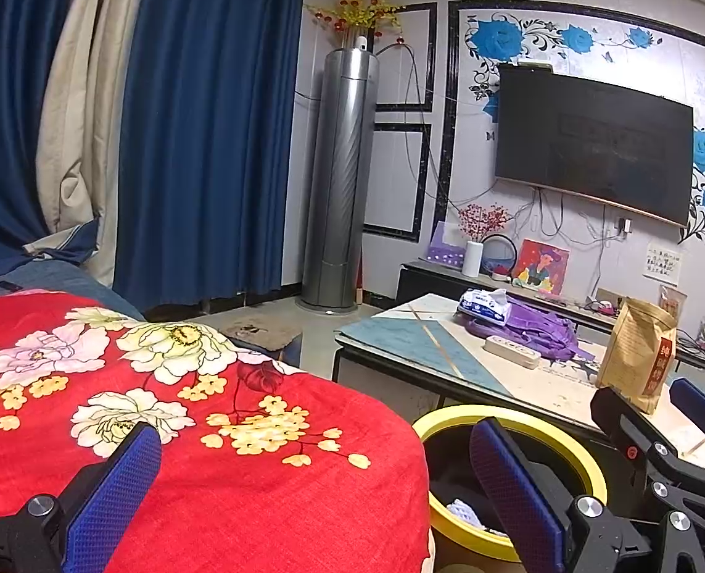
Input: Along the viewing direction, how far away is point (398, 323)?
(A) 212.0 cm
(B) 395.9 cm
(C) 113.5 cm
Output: (C) 113.5 cm
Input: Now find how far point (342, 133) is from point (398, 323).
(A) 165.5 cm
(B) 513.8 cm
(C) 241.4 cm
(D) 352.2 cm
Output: (A) 165.5 cm
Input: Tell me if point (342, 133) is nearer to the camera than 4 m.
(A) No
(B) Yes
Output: (B) Yes
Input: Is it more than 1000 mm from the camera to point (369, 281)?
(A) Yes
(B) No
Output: (A) Yes
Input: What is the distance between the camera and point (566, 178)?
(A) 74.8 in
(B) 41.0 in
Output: (A) 74.8 in
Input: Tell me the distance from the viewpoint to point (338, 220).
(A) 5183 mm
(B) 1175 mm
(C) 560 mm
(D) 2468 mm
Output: (D) 2468 mm
